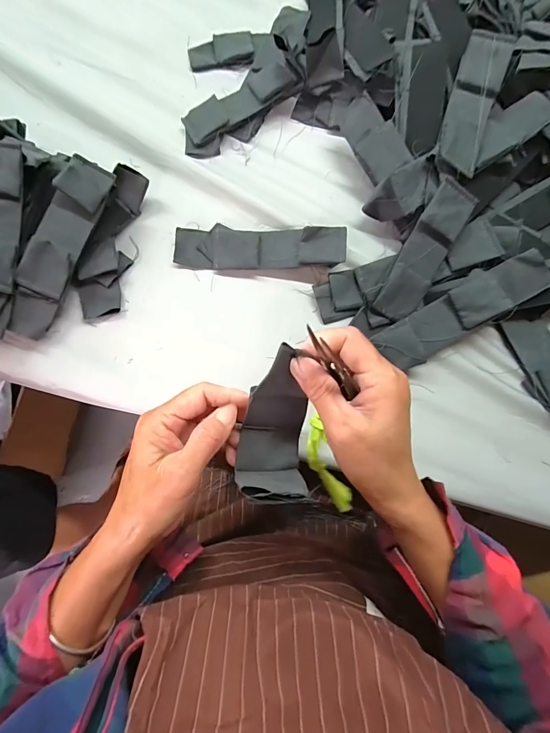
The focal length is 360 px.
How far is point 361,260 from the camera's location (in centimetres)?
41.4

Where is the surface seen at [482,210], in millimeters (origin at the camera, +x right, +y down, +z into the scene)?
(244, -183, 424)

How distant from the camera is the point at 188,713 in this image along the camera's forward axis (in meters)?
0.180

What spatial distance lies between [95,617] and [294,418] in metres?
0.193

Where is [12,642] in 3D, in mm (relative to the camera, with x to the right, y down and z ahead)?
(-173, 181, 237)

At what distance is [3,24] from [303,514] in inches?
31.52

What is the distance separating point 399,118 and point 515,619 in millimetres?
483

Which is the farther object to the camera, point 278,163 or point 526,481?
point 278,163

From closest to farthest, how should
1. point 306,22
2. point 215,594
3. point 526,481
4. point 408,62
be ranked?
1. point 215,594
2. point 526,481
3. point 408,62
4. point 306,22

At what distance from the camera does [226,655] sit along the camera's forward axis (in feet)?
0.702

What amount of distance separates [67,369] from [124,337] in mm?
68

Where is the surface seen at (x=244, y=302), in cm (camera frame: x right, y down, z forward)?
(-3.6, -7.3, 41.4)

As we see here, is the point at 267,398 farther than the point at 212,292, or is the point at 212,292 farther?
the point at 212,292

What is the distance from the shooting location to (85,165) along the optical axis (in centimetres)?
39.1

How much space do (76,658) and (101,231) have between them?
39.9cm

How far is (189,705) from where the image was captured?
183mm

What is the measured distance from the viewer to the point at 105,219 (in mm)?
420

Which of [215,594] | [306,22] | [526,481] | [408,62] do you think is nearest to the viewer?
[215,594]

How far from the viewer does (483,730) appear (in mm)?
196

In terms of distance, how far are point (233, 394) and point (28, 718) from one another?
19.6 centimetres

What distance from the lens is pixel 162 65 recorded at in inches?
19.49

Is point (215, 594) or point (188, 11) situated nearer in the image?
point (215, 594)

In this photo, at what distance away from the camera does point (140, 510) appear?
22.8 centimetres
